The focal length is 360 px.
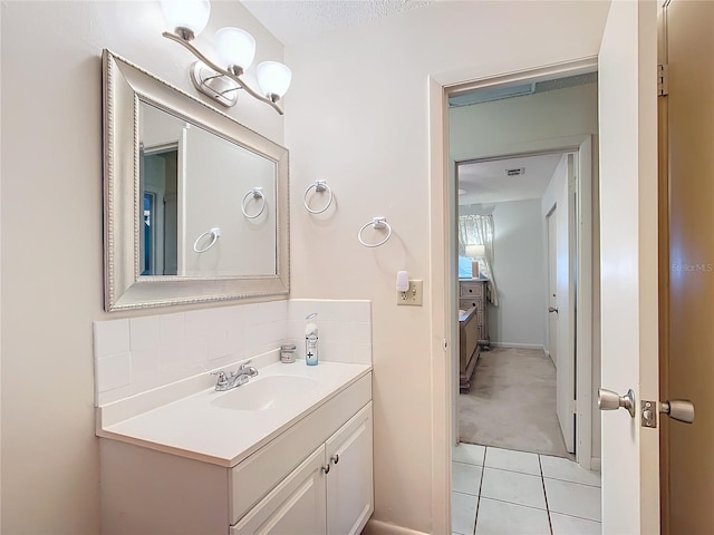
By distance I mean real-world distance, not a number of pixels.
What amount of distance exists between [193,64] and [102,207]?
2.18 ft

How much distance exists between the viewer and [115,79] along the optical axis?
40.7 inches

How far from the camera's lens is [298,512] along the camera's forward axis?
1099 mm

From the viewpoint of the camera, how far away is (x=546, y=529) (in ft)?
5.62

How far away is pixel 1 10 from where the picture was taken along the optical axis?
824 millimetres

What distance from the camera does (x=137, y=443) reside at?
37.4 inches

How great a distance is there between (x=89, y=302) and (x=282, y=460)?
2.30 feet

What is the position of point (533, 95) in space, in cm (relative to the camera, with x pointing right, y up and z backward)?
(111, 108, -225)

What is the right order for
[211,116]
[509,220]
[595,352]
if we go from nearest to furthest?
[211,116] < [595,352] < [509,220]

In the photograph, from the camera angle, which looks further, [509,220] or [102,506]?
[509,220]

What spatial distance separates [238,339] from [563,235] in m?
2.80

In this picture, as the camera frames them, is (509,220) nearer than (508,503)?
No

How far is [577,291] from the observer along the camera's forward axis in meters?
2.32

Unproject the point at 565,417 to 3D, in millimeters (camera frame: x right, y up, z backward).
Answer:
(1455, -1049, -2504)

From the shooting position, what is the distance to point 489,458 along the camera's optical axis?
236 centimetres

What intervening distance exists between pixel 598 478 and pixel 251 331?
2.19m

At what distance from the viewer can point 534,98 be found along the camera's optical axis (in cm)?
225

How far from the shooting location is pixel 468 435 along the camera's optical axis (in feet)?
8.86

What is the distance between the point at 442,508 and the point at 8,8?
216cm

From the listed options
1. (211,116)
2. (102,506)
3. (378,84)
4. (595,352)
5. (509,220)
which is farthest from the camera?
(509,220)

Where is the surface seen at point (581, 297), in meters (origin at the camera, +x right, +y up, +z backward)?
(1.40, -0.18, -2.22)

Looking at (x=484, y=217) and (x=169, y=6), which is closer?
(x=169, y=6)

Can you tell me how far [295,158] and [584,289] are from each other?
1890 mm
